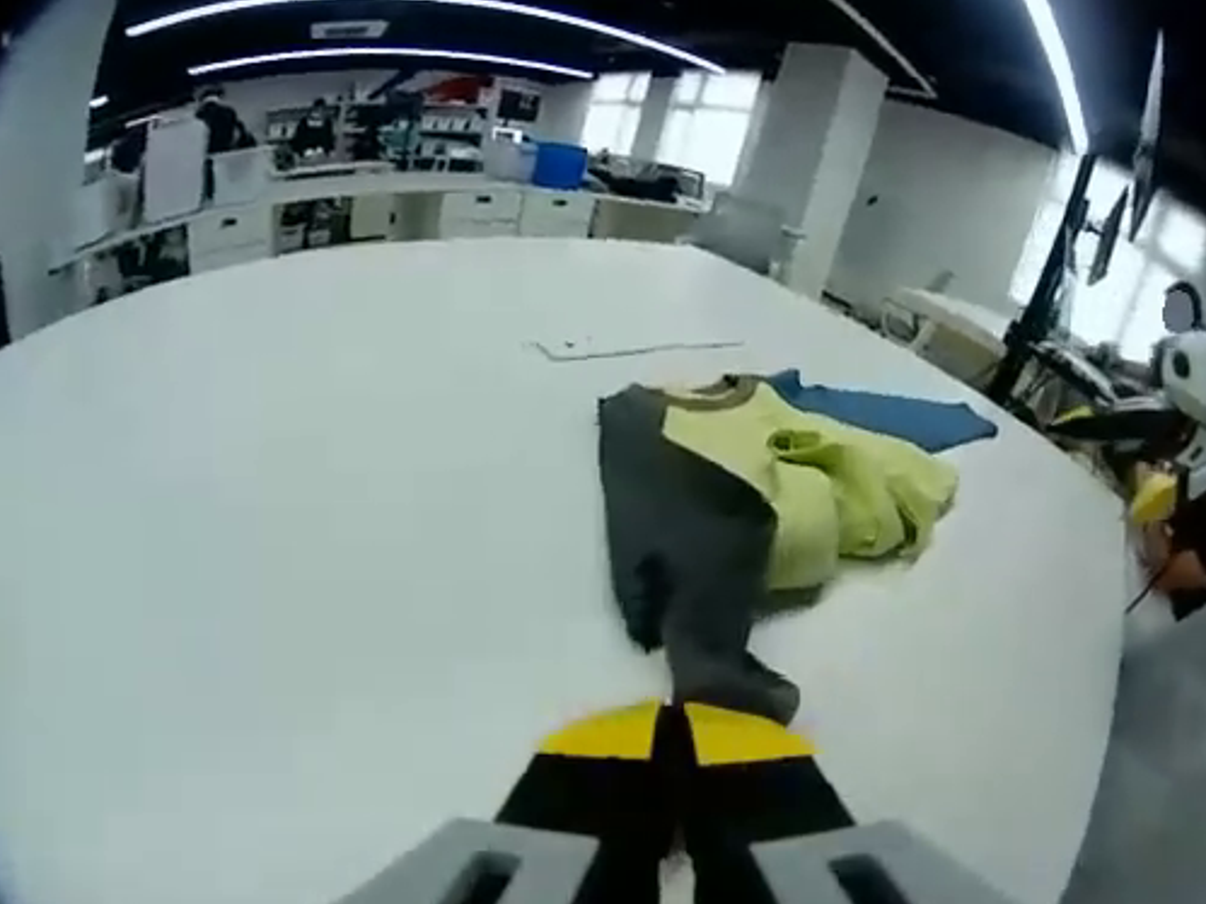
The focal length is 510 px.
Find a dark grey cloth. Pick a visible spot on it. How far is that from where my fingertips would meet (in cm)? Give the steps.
Where the fingertips would meet: at (658, 684), depth ≈ 12.4 cm
Dark grey cloth: at (690, 532), depth ≈ 28.3 cm
Ahead = object depth − fingertip depth = 28.3 − 12.4 = 15.9 cm
Right of the fingertips ≈ 1.5 cm
Down from the fingertips ≈ -2.6 cm
Distance = √(ahead² + right² + down²) = √(15.9² + 1.5² + (-2.6)²) = 16.2 cm
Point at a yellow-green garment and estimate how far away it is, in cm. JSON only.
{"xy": [851, 491], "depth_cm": 33.3}
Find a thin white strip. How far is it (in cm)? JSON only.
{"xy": [535, 66], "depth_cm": 507.0}
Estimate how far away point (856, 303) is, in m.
4.71
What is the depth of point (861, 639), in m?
0.27
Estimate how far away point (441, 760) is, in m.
0.17
